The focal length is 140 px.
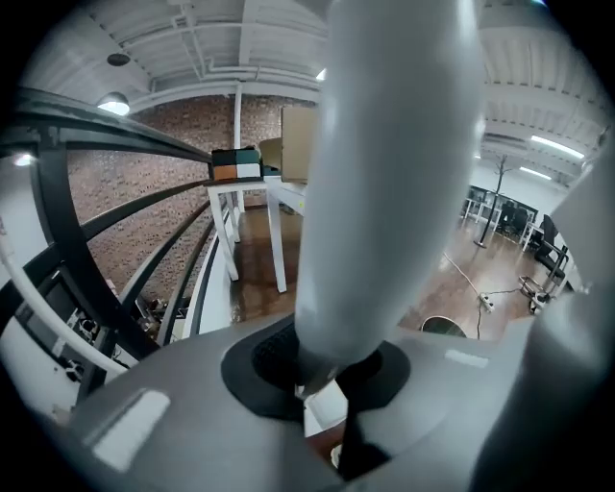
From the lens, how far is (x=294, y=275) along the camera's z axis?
4.163 feet

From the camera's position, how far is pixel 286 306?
977 mm
